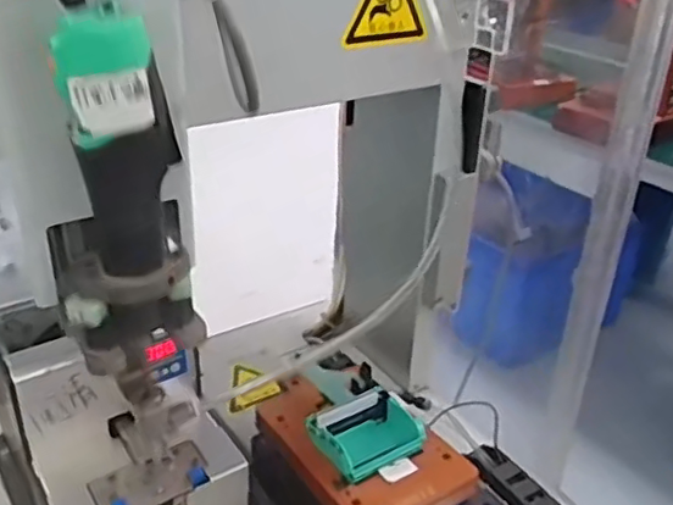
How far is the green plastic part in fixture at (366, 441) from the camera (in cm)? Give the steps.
Opposite edges: (323, 454), (409, 411)
Physical span ≈ 7.0 cm
Span in pixels = √((409 − 323)² + (454 − 411)²) = 96 px
Focal length ≈ 720 px
Depth = focal length × physical span ÷ span in pixels = 720 × 7.0 ÷ 96 = 52.5 cm
